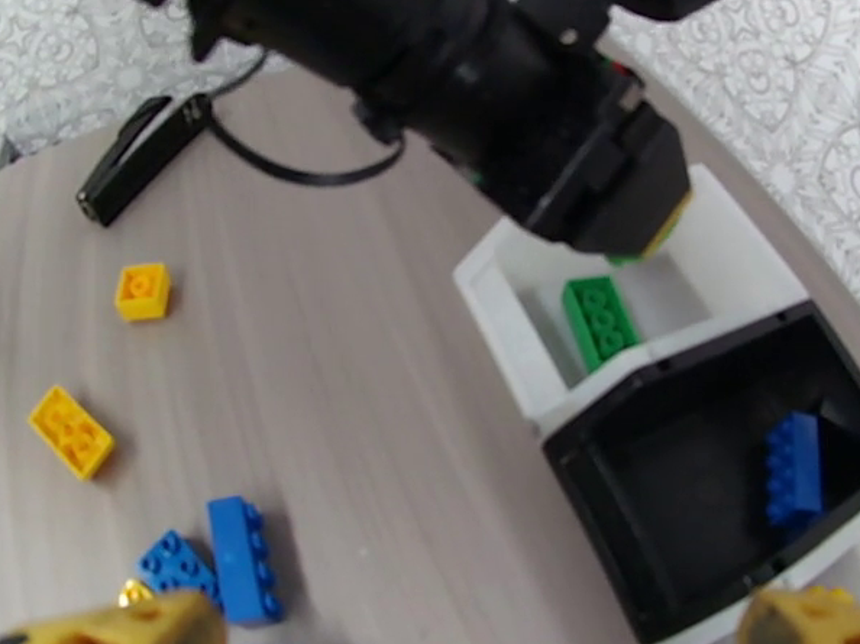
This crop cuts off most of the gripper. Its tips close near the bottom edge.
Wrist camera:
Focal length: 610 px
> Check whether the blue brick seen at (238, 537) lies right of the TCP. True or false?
false
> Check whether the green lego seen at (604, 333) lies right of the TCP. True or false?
true
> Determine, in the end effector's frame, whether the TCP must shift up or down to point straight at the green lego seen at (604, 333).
down
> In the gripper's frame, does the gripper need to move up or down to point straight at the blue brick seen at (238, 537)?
down
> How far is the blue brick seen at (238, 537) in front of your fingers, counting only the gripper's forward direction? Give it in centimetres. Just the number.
13.4
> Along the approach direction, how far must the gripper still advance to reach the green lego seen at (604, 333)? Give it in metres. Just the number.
0.267
